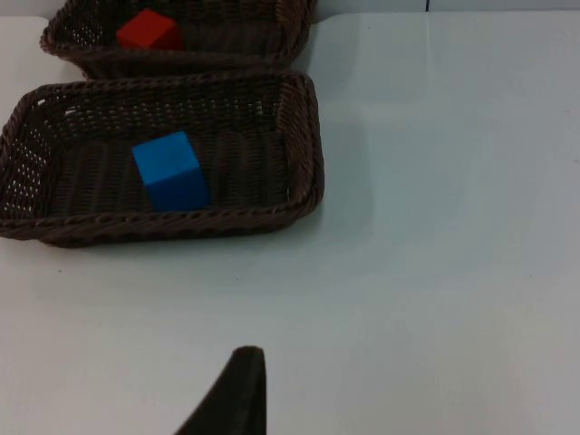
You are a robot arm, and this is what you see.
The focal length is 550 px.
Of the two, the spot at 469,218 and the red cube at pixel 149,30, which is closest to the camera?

In this photo, of the spot at 469,218 and the red cube at pixel 149,30, the one closer to the camera is the spot at 469,218.

